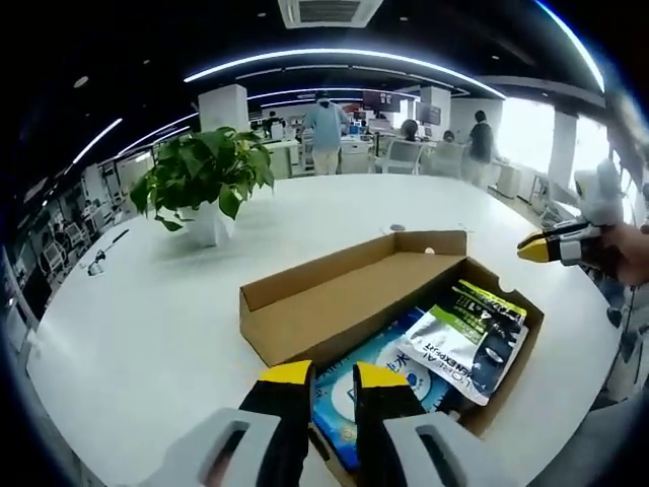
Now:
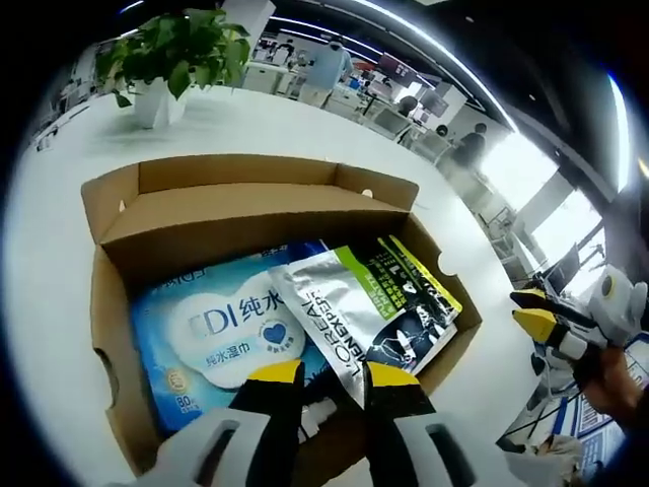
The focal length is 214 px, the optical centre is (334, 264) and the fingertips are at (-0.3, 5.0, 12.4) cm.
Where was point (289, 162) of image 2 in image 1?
[359, 249]
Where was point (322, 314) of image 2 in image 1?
[437, 356]
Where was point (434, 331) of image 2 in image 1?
[511, 338]
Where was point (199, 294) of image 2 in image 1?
[349, 373]
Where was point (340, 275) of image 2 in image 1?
[438, 327]
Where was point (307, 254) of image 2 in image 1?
[413, 321]
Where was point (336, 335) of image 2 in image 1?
[449, 366]
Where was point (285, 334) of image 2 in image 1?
[416, 378]
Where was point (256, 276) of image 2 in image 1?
[385, 348]
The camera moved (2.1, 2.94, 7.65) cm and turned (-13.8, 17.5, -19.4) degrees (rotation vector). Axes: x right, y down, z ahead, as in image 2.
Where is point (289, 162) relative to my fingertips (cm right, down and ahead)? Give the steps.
Match in image 1: (359, 249)
Lens distortion: too large to triangulate
Depth by eye ≈ 27.4 cm
Right of the camera ≈ -6.4 cm
Down from the camera ≈ -14.4 cm
From the fingertips = (right, down, depth) − fingertips = (-6.4, -14.4, 27.4) − (-0.3, 5.0, 12.4) = (-6.1, -19.4, 15.0) cm
Between the fingers? no
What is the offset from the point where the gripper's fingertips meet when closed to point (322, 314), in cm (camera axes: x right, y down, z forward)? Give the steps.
Match in image 1: (437, 356)
Lens distortion: too large to triangulate
Depth by eye ≈ 14.1 cm
Right of the camera = (x − centre x) × depth ÷ focal length = (322 − 334) × 14.1 ÷ 214 = -0.8 cm
Down from the camera = (y − centre y) × depth ÷ focal length = (314 − 264) × 14.1 ÷ 214 = 3.3 cm
From the fingertips = (right, down, depth) − fingertips = (-0.8, 3.3, 14.1) − (-0.3, 5.0, 12.4) = (-0.5, -1.7, 1.7) cm
Between the fingers? no
